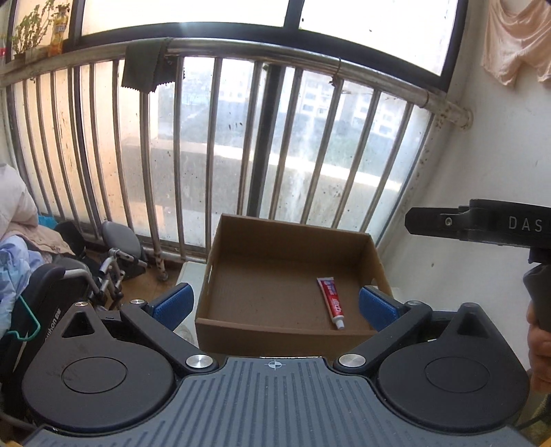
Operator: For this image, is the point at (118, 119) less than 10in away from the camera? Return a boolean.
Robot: False
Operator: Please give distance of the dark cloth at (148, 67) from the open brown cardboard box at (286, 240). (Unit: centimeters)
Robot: 61.1cm.
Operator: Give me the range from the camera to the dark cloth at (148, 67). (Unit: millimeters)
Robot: 550mm.
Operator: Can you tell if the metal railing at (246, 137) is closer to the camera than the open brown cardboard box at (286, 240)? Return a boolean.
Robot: False
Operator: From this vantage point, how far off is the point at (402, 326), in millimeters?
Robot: 76mm.
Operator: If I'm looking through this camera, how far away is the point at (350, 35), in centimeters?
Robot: 54.1cm.
